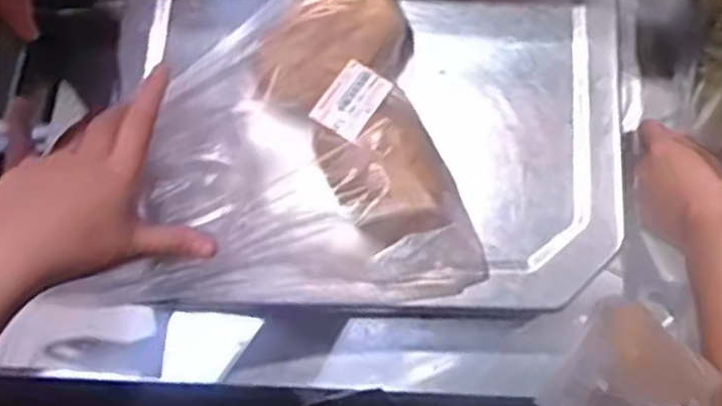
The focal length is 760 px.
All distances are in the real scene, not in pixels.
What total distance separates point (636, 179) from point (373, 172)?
254 mm

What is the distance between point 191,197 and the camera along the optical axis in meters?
0.524

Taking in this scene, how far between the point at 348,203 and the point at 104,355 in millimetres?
330

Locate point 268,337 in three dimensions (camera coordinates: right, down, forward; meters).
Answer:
(-0.076, 0.116, 0.705)

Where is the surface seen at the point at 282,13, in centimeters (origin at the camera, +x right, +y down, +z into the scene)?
(-5.2, -13.1, 53.0)

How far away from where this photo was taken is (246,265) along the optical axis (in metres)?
0.510

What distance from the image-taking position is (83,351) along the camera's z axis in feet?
2.355

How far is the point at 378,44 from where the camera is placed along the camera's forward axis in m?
0.525

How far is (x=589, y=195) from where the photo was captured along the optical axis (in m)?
0.527

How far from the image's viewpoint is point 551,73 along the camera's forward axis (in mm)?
550

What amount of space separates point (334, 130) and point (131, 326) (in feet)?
1.000

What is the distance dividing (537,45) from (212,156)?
0.245 meters

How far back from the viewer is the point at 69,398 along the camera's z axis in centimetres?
100.5

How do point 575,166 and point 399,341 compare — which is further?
point 399,341

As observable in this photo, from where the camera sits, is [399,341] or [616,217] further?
[399,341]

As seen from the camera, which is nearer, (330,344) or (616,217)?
(616,217)

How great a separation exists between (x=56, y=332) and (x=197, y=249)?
267 mm

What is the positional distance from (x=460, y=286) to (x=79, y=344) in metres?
0.359

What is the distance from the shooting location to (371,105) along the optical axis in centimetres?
50.3

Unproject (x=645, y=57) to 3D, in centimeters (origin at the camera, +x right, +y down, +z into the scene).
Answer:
(26.2, -13.3, 66.4)

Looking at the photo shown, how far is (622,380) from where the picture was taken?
0.363 m
